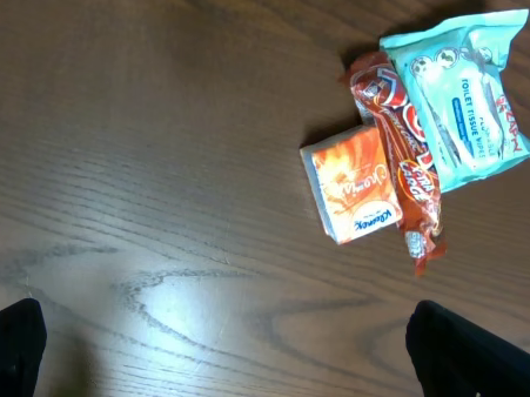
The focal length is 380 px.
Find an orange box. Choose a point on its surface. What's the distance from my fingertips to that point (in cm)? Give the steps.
Where the fingertips would meet: at (221, 321), depth ≈ 9.5 cm
Orange box: at (346, 161), depth ≈ 25.9 cm
Forward = object depth − fingertip depth = 25.9 − 9.5 = 16.4 cm
Right of the fingertips ≈ 8.3 cm
Down from the fingertips ≈ -5.0 cm
Distance = √(forward² + right² + down²) = √(16.4² + 8.3² + (-5.0)²) = 19.0 cm
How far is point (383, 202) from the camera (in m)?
0.268
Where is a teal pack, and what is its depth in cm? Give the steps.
Position in the image: (448, 58)
Opposite edges: (450, 18), (495, 173)
Size in pixels = √((495 − 450)² + (173 − 18)²) = 161 px
Actual size ≈ 11.1 cm
Distance from the camera = focal length × actual size / size in pixels = 380 × 11.1 / 161 = 26.2 cm
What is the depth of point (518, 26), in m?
0.252
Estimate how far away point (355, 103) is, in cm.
28.2
